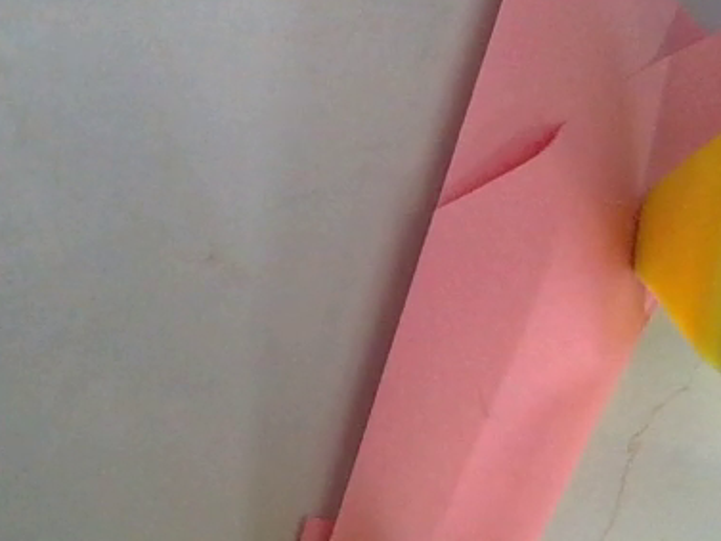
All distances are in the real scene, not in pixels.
Q1. Length of the straight line joining the spot at 635,396 and the spot at 350,257? Tell me briefly.
A1. Close to 0.07 m.

Q2. Work out how far the spot at 69,29 is from the camera's viewpoint. Answer in a sentence.
A2. That's 0.07 m.

Q3. Do you think the spot at 635,396 or the spot at 350,257 is closer to the camera? Answer in a sentence.
A3. That's the spot at 350,257.

Q4. Taking depth into account, what's the distance between the spot at 144,178 and the spot at 660,190? Tell me briefly.
A4. Close to 0.08 m.

Q5. How far is the spot at 538,486 located from the spot at 69,29? Tell me briefly.
A5. ~0.09 m

Q6. How far is the spot at 144,178 from where the picture was taken? Answer in a sentence.
A6. That's 0.07 m.

